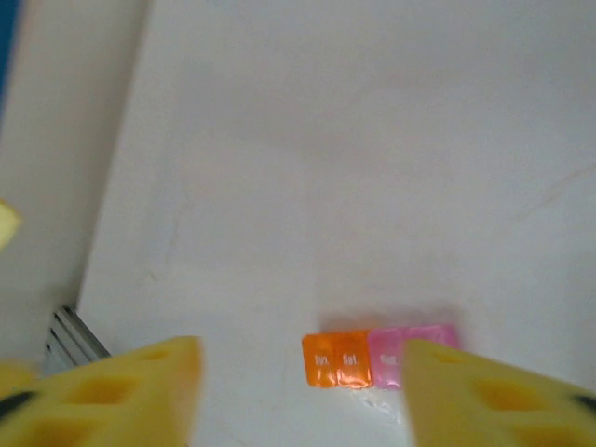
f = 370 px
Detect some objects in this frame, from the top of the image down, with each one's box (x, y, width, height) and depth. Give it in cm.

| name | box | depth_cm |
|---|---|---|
| ridged metal piece | [43, 306, 67, 70] | 58.5 |
| orange and pink packet | [303, 324, 157, 65] | 26.5 |

